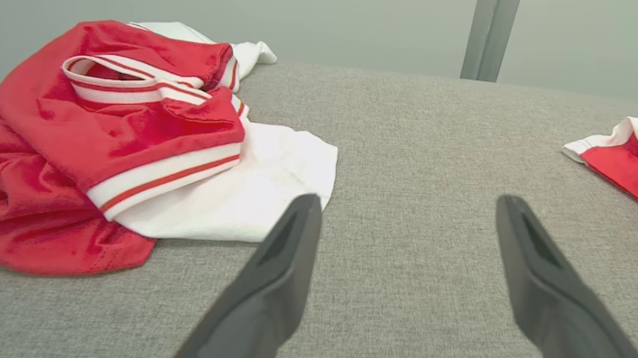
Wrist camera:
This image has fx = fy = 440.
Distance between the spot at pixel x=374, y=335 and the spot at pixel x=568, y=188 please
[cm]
18.5
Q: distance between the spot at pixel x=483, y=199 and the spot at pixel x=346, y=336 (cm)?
13.5
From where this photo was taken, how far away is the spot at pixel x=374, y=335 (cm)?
20.6
